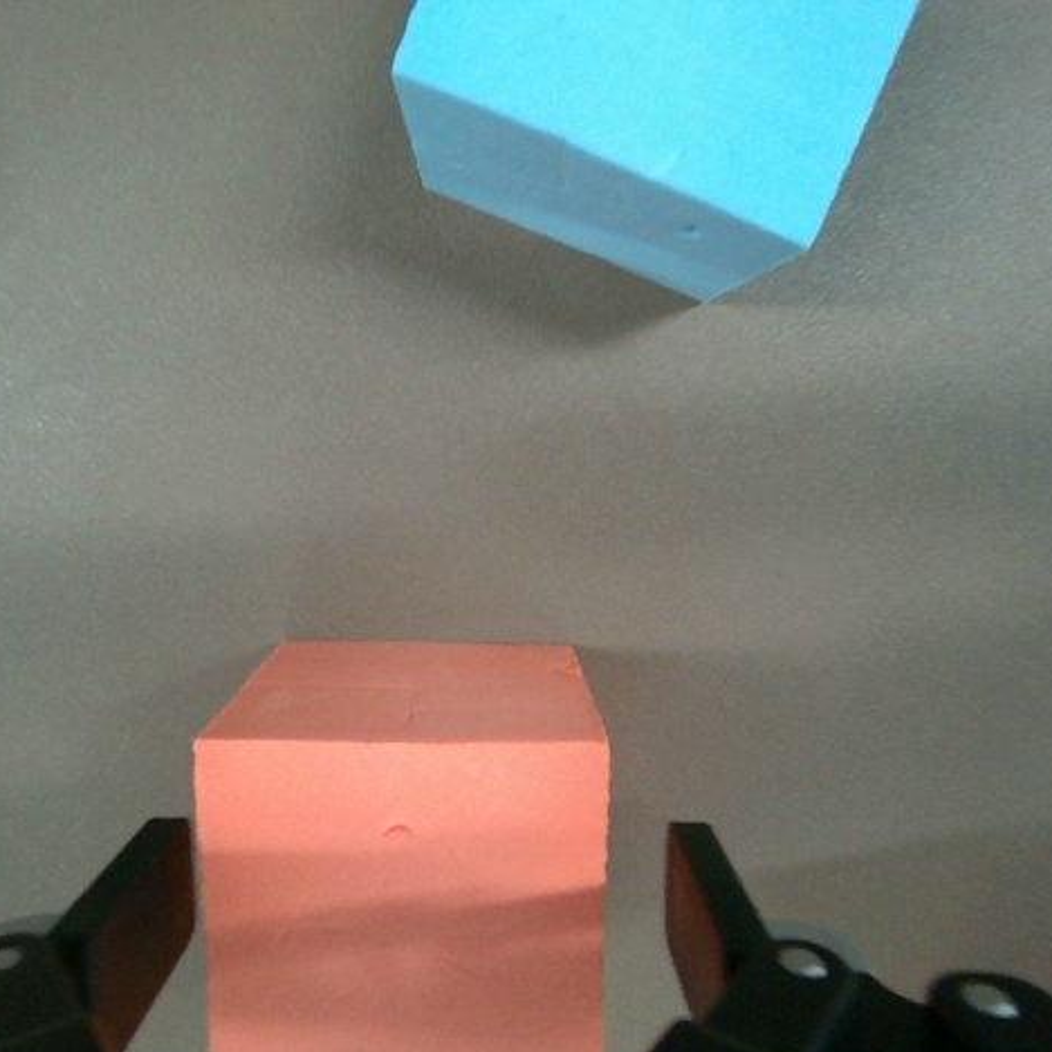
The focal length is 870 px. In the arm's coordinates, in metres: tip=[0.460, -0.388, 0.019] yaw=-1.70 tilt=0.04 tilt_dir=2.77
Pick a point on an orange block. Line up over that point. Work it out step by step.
Orange block: pixel (402, 797)
Going straight down, the gripper lands at: (428, 876)
Offset right in the picture ≈ 0.000 m
Offset up in the picture ≈ 0.029 m
Picture right, in the arm's axes = (cos(yaw), sin(yaw)) = (cos(-1.70), sin(-1.70)) = (-0.129, -0.992)
Picture up, in the arm's axes = (-sin(yaw), cos(yaw)) = (0.992, -0.129)
Move = offset right × picture right + offset up × picture up = 0.000 × (-0.129, -0.992) + 0.029 × (0.992, -0.129) = (0.029, -0.004) m
Target = tip + move = (0.460, -0.388) + (0.029, -0.004) = (0.489, -0.392) m
Distance to move = √(0.029² + (-0.004)²) = 0.029 m
Lined up already (within 0.02 m)? 0.029 ≥ 0.02, so no
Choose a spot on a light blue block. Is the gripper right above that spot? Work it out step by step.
Light blue block: pixel (671, 135)
Going straight down, the gripper lands at: (428, 876)
Offset right in the picture ≈ 0.039 m
Offset up in the picture ≈ 0.121 m
Picture right, in the arm's axes = (cos(yaw), sin(yaw)) = (cos(-1.70), sin(-1.70)) = (-0.129, -0.992)
Picture up, in the arm's axes = (-sin(yaw), cos(yaw)) = (0.992, -0.129)
Move = offset right × picture right + offset up × picture up = 0.039 × (-0.129, -0.992) + 0.121 × (0.992, -0.129) = (0.115, -0.054) m
Target = tip + move = (0.460, -0.388) + (0.115, -0.054) = (0.575, -0.442) m
Distance to move = √(0.115² + (-0.054)²) = 0.127 m
Lined up (within 0.02 m)? 0.127 ≥ 0.02, so no
